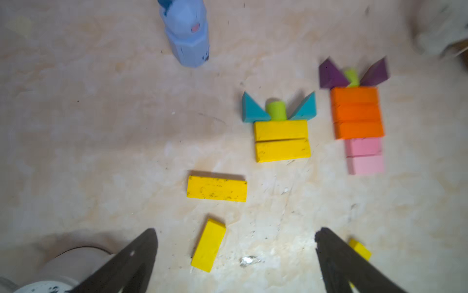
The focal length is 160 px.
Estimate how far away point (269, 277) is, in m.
0.258
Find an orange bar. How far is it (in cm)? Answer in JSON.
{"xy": [348, 130], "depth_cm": 29.0}
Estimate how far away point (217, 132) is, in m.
0.276
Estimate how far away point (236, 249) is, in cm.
25.7
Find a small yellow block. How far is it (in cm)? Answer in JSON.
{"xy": [290, 129], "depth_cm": 27.6}
